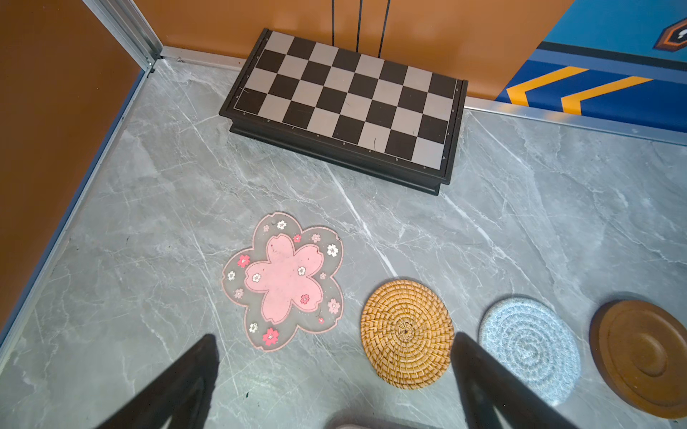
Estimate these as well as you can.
* **the chequered board at (345, 103) distance along gripper axis (millimetres):** 297
* **the chequered board at (345, 103) L-R distance from jaws (millimetres; positive means right):** 13
